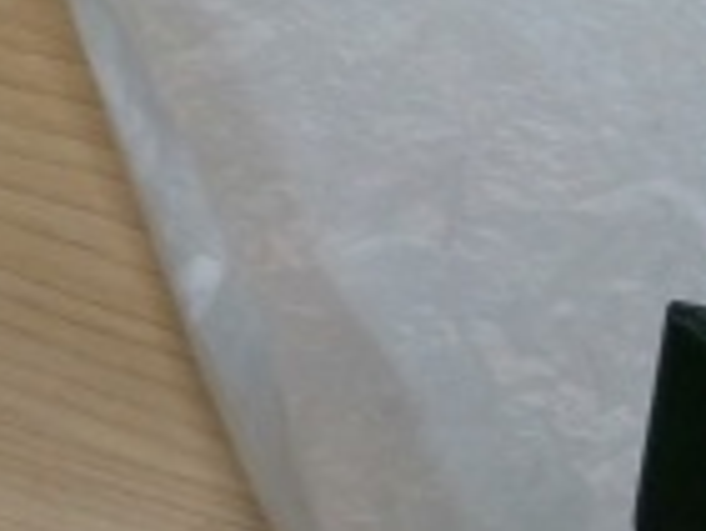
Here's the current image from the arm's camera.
The depth gap between the spot at (162, 383) and the farther spot at (403, 107) is 5.0 centimeters.
Relative to the camera, the spot at (498, 443) sits at a depth of 16.5 centimeters.
Judging by eye, the spot at (563, 278) is 18.9 centimeters from the camera.
